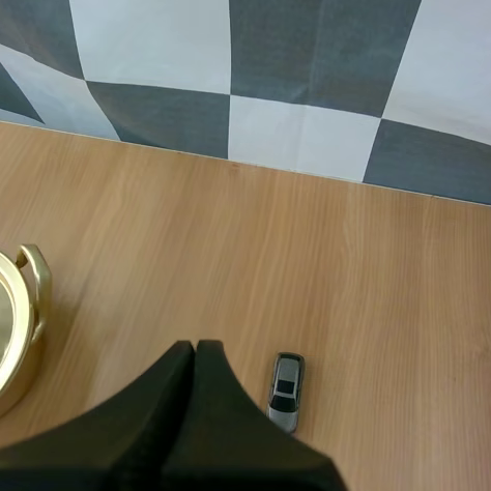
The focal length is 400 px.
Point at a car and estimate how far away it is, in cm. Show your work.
Position in the image: (283, 410)
Edges: (270, 390), (300, 394)
Apparent size = √((300 − 270)² + (394 − 390)²) = 30 px
Physical size ≈ 2.5 cm
Distance = focal length × physical size / apparent size = 400 × 2.5 / 30 = 33.3 cm
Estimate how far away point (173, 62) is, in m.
0.399
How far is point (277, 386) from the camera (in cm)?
33.6
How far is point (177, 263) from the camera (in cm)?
41.0
